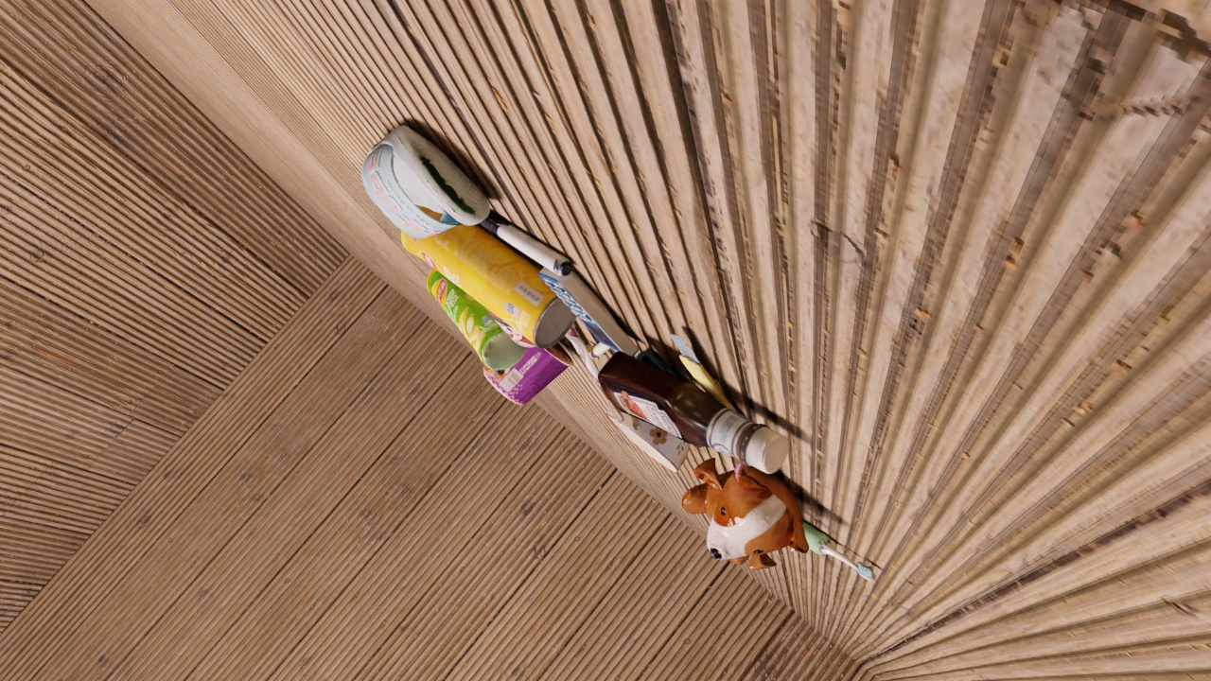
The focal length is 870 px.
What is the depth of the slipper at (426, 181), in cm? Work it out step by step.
Edge pixels: (388, 132), (480, 224)
Physical span across the line of sight ≈ 12.6 cm
Apparent span = √((480 - 388)² + (224 - 132)²) = 130 px
Distance from the camera = focal length × physical span / apparent span = 870 × 12.6 / 130 = 84.3 cm
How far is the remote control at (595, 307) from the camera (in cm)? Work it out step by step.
Edge pixels: (551, 272), (626, 354)
Physical span across the line of sight ≈ 11.1 cm
Apparent span = √((626 - 551)² + (354 - 272)²) = 111 px
Distance from the camera = focal length × physical span / apparent span = 870 × 11.1 / 111 = 87.0 cm
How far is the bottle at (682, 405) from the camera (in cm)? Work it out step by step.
Edge pixels: (599, 371), (785, 461)
Physical span across the line of sight ≈ 19.0 cm
Apparent span = √((785 - 599)² + (461 - 371)²) = 207 px
Distance from the camera = focal length × physical span / apparent span = 870 × 19.0 / 207 = 79.9 cm
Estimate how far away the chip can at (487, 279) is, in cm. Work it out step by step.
Edge pixels: (405, 233), (549, 347)
Physical span across the line of sight ≈ 20.0 cm
Apparent span = √((549 - 405)² + (347 - 233)²) = 184 px
Distance from the camera = focal length × physical span / apparent span = 870 × 20.0 / 184 = 94.6 cm
